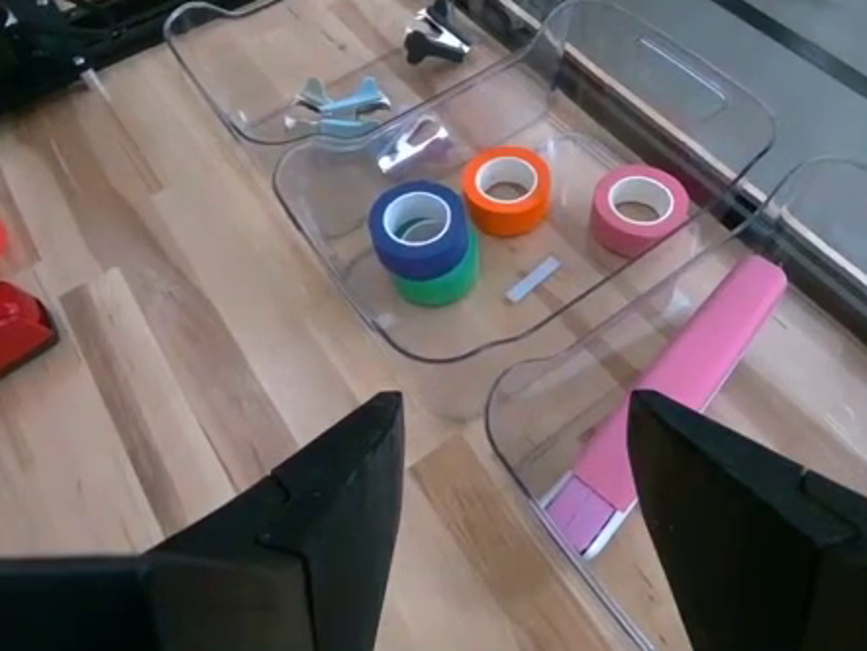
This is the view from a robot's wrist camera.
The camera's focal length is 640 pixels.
(1) When a scanner sweeps this picture from top to bottom, does it reach the pink stapler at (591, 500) earlier than the blue roll at (420, 224)? Answer in JSON.
Solution: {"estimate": "no"}
(2) Does nudging the blue roll at (420, 224) toward the left edge of the picture mean closing in on the pink stapler sideways? Answer in JSON.
Solution: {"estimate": "no"}
(3) Reading across the image the way English is read, which one comes earlier, the pink stapler or the blue roll at (420, 224)? Answer in JSON.
Solution: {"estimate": "the blue roll"}
